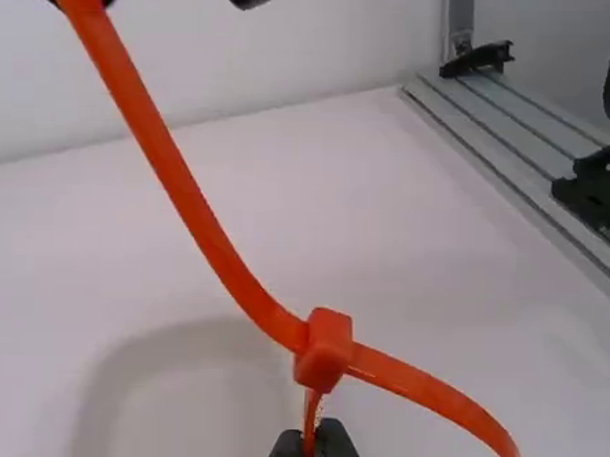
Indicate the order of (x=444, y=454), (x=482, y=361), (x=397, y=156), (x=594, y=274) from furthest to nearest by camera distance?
(x=397, y=156) → (x=594, y=274) → (x=482, y=361) → (x=444, y=454)

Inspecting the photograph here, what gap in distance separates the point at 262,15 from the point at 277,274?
17.98 inches

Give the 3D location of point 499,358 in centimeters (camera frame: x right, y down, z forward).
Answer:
(13.5, 9.0, 36.6)

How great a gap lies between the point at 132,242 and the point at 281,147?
0.25 meters

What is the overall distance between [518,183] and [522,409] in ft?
0.84

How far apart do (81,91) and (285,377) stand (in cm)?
61.9

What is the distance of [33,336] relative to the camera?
461mm

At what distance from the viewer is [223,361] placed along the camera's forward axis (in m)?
0.40

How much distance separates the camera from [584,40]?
0.85m

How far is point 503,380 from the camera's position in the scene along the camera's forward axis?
1.145ft

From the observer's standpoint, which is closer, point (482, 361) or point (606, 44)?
point (482, 361)

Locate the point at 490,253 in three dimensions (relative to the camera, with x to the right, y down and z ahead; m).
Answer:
(0.162, 0.022, 0.466)

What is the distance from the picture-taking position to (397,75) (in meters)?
0.86

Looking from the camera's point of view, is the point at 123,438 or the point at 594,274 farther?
the point at 594,274

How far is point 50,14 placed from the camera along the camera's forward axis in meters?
0.75

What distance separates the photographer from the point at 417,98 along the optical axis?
0.74m

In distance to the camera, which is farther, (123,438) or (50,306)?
(50,306)

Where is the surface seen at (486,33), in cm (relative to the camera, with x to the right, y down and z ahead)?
(26.9, -28.8, 80.6)

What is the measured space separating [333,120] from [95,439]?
550 millimetres

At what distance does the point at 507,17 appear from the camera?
2.620 feet

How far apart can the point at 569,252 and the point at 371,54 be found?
0.50 metres

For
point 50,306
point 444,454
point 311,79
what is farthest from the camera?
point 311,79

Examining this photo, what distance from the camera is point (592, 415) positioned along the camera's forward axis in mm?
317
